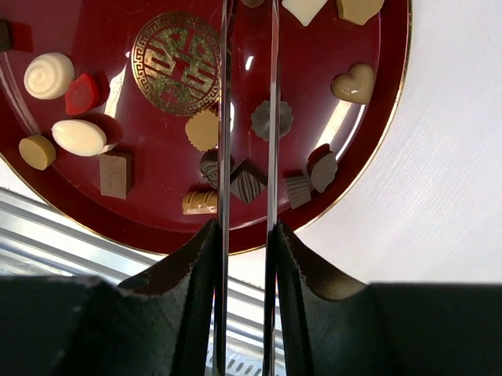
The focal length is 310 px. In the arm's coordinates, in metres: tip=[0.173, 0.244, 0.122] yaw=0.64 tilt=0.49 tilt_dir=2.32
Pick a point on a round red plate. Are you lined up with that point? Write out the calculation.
Round red plate: pixel (98, 33)
Spot straight below the gripper: (256, 161)
Offset right in the picture ≈ -0.112 m
Offset up in the picture ≈ 0.093 m
Picture right, in the arm's axes = (cos(yaw), sin(yaw)) = (cos(0.64), sin(0.64)) = (0.802, 0.597)
Picture up, in the arm's axes = (-sin(yaw), cos(yaw)) = (-0.597, 0.802)
Move = offset right * picture right + offset up * picture up = -0.112 * (0.802, 0.597) + 0.093 * (-0.597, 0.802) = (-0.145, 0.008) m
Target = tip + move = (0.173, 0.244) + (-0.145, 0.008) = (0.028, 0.252) m
Length of the move = sqrt((-0.145)^2 + 0.008^2) = 0.145 m
Lined up (within 0.02 m)? 0.145 >= 0.02, so no
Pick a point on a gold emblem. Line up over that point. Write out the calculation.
Gold emblem: pixel (175, 56)
Spot straight below the gripper: (256, 161)
Offset right in the picture ≈ -0.058 m
Offset up in the picture ≈ 0.077 m
Picture right, in the arm's axes = (cos(yaw), sin(yaw)) = (cos(0.64), sin(0.64)) = (0.802, 0.597)
Picture up, in the arm's axes = (-sin(yaw), cos(yaw)) = (-0.597, 0.802)
Move = offset right * picture right + offset up * picture up = -0.058 * (0.802, 0.597) + 0.077 * (-0.597, 0.802) = (-0.092, 0.027) m
Target = tip + move = (0.173, 0.244) + (-0.092, 0.027) = (0.081, 0.271) m
Length of the move = sqrt((-0.092)^2 + 0.027^2) = 0.096 m
Already lined up (within 0.02 m)? 0.096 >= 0.02, so no
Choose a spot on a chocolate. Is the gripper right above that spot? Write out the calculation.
Chocolate: pixel (115, 179)
Spot straight below the gripper: (256, 161)
Offset right in the picture ≈ -0.110 m
Offset up in the picture ≈ -0.013 m
Picture right, in the arm's axes = (cos(yaw), sin(yaw)) = (cos(0.64), sin(0.64)) = (0.802, 0.597)
Picture up, in the arm's axes = (-sin(yaw), cos(yaw)) = (-0.597, 0.802)
Move = offset right * picture right + offset up * picture up = -0.110 * (0.802, 0.597) + (-0.013) * (-0.597, 0.802) = (-0.080, -0.076) m
Target = tip + move = (0.173, 0.244) + (-0.080, -0.076) = (0.093, 0.168) m
Length of the move = sqrt((-0.080)^2 + (-0.076)^2) = 0.110 m
Lined up (within 0.02 m)? 0.110 >= 0.02, so no
